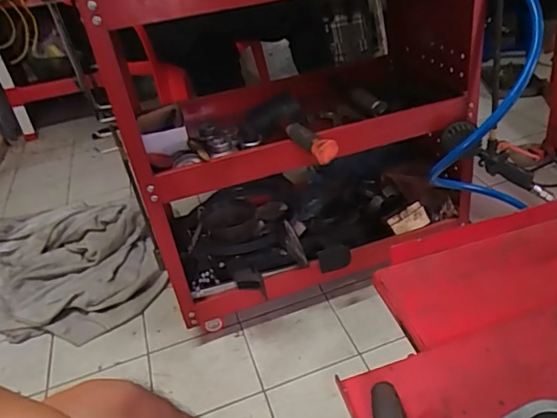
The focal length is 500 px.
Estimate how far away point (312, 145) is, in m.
0.856
